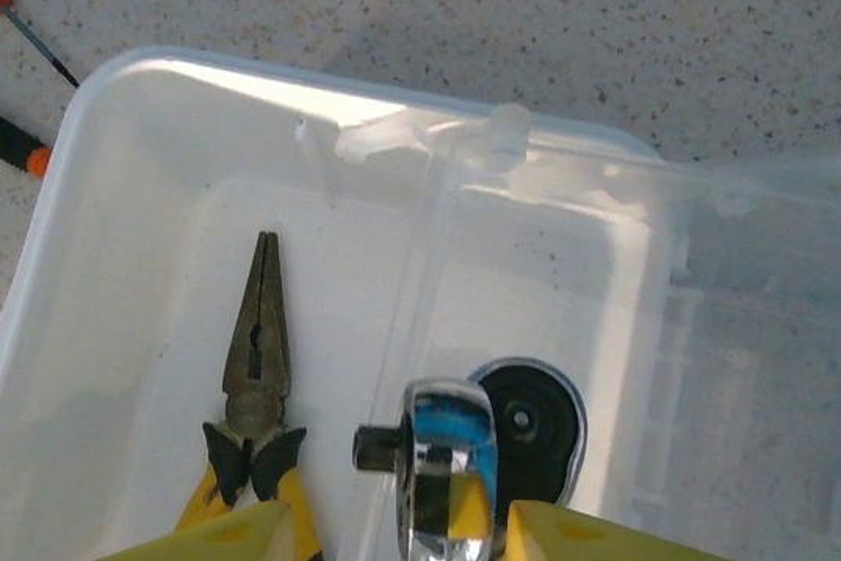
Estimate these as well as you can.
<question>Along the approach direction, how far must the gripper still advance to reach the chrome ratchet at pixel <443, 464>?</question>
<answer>0.6cm</answer>
